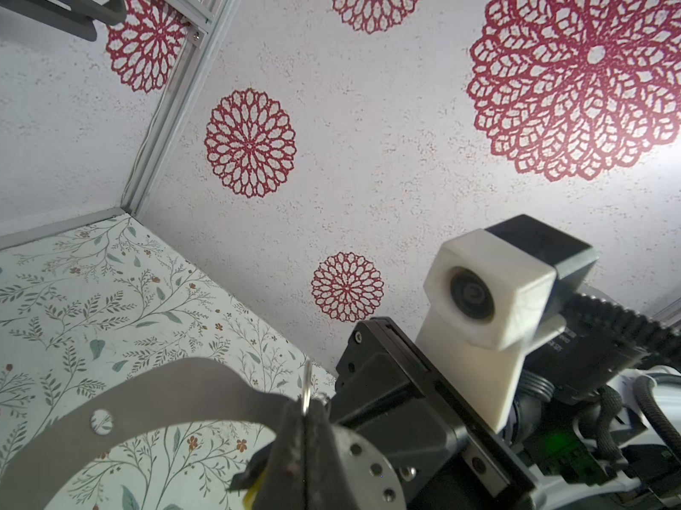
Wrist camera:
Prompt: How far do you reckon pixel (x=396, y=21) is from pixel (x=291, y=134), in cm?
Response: approximately 26.2 cm

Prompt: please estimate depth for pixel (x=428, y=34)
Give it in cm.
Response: approximately 52.9 cm

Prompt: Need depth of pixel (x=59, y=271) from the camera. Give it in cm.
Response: approximately 39.7 cm

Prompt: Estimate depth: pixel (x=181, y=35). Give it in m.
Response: approximately 0.502 m

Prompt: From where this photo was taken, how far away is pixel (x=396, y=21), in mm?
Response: approximately 525 mm

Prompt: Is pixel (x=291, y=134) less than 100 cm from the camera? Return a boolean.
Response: true

